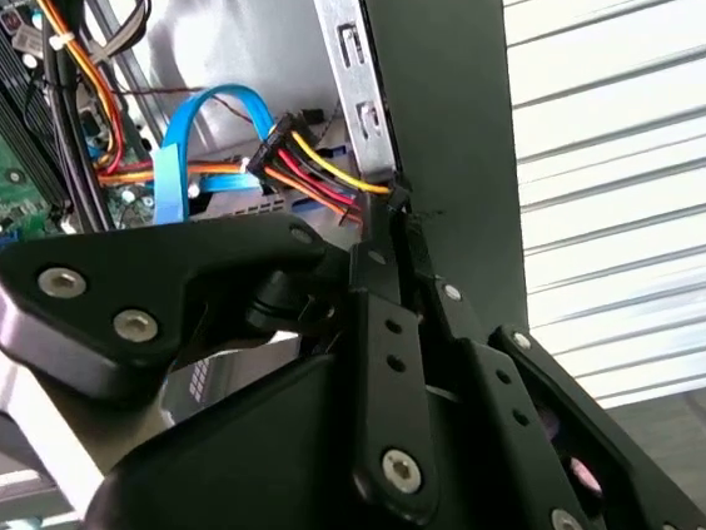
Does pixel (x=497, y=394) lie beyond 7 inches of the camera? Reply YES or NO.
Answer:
NO.
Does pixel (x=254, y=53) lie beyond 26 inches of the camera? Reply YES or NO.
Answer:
NO.
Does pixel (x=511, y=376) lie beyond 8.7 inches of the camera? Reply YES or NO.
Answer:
NO.
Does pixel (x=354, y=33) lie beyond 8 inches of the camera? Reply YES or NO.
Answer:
NO.
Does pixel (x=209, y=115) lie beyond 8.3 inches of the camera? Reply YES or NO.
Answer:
YES.
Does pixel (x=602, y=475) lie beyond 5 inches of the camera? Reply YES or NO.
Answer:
NO.
